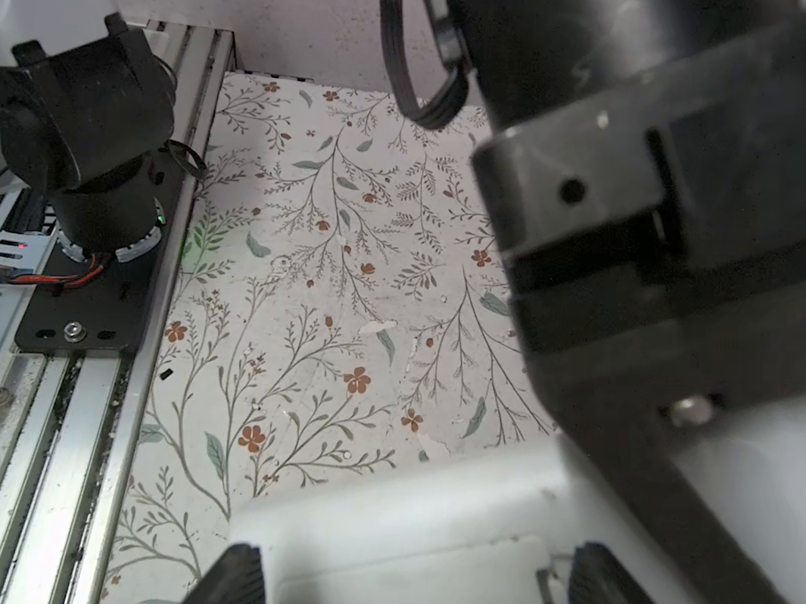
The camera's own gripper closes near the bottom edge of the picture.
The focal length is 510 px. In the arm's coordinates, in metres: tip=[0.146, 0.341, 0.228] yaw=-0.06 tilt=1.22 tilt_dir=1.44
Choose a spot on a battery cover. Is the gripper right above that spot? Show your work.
Battery cover: at (402, 598)
Going straight down, the gripper lands at: (404, 584)
Offset right in the image ≈ 0.000 m
Offset up in the image ≈ -0.002 m
Image right, in the arm's axes = (cos(yaw), sin(yaw)) = (cos(-0.06), sin(-0.06)) = (0.998, -0.060)
Image up, in the arm's axes = (-sin(yaw), cos(yaw)) = (0.060, 0.998)
Move = offset right × image right + offset up × image up = 0.000 × (0.998, -0.060) + (-0.002) × (0.060, 0.998) = (0.000, -0.002) m
Goal = tip + move = (0.146, 0.341) + (0.000, -0.002) = (0.146, 0.339) m
Distance to move = √(0.000² + (-0.002)²) = 0.002 m
Lined up (within 0.02 m)? 0.002 < 0.02, so yes
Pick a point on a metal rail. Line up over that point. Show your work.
Metal rail: at (25, 472)
Going straight down, the gripper lands at: (404, 584)
Offset right in the image ≈ -0.176 m
Offset up in the image ≈ 0.092 m
Image right, in the arm's axes = (cos(yaw), sin(yaw)) = (cos(-0.06), sin(-0.06)) = (0.998, -0.060)
Image up, in the arm's axes = (-sin(yaw), cos(yaw)) = (0.060, 0.998)
Move = offset right × image right + offset up × image up = -0.176 × (0.998, -0.060) + 0.092 × (0.060, 0.998) = (-0.170, 0.102) m
Goal = tip + move = (0.146, 0.341) + (-0.170, 0.102) = (-0.024, 0.443) m
Distance to move = √((-0.170)² + 0.102²) = 0.198 m
Lined up already (within 0.02 m)? 0.198 ≥ 0.02, so no
